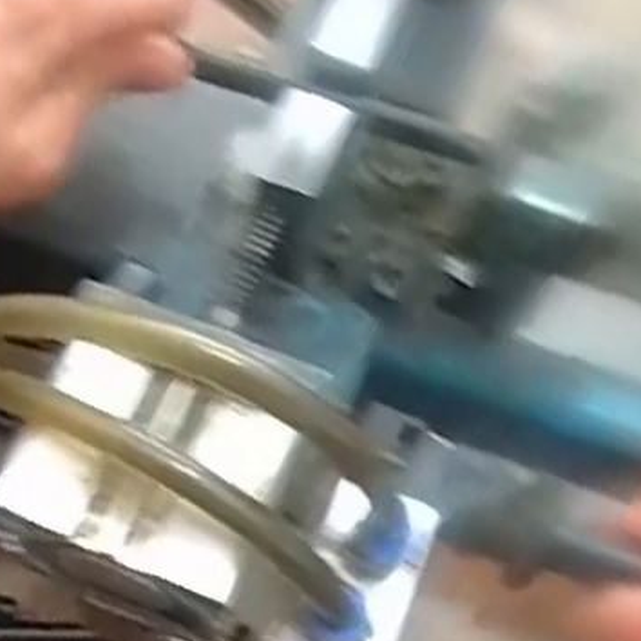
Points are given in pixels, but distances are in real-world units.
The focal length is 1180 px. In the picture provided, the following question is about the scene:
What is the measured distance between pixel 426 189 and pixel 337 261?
3.5 centimetres

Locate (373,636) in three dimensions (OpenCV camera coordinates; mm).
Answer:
(12, 69, 259)

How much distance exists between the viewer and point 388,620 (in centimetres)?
26.1

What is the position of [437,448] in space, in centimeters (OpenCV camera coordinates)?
(2.8, 3.0, 28.3)

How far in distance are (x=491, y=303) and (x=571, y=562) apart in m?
0.088

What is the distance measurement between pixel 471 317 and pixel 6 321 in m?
0.155

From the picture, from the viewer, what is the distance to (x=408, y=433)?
0.920 feet

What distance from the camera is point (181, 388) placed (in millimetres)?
242

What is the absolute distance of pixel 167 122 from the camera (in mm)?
327

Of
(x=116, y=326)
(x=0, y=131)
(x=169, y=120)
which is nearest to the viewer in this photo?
(x=116, y=326)

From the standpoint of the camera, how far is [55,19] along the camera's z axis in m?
0.274

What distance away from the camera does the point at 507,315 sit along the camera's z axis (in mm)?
347

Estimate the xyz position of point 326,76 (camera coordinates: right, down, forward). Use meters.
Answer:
(0.002, -0.061, 0.298)

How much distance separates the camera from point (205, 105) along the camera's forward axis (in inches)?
12.95

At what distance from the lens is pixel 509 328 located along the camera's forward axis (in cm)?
34.7

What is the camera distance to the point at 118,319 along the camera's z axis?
22.3 cm

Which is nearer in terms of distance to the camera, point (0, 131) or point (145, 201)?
point (0, 131)

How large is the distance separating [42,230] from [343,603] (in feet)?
0.458

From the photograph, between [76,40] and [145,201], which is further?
[145,201]

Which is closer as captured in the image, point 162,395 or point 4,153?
point 162,395

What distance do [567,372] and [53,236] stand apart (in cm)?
15.2

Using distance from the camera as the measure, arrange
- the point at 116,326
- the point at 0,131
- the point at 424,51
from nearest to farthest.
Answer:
the point at 116,326, the point at 0,131, the point at 424,51
